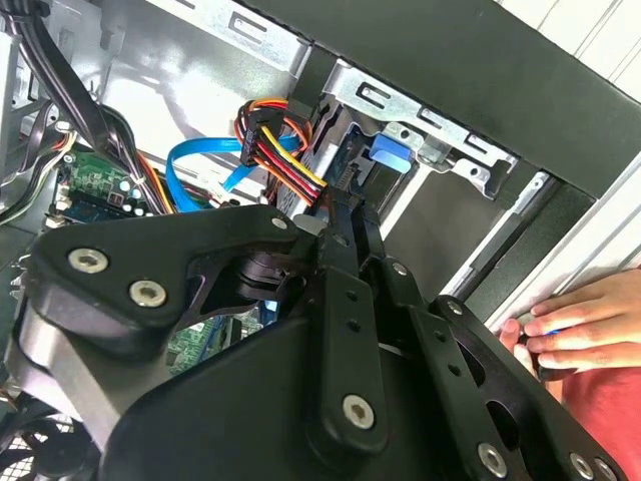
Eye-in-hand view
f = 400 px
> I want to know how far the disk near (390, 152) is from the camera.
16 centimeters.
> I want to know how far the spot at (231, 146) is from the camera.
20 centimeters.
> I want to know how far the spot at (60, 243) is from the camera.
7 centimeters.
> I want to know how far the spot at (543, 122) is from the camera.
14 centimeters.
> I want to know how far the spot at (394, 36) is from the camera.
13 centimeters.
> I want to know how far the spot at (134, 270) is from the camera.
8 centimeters.
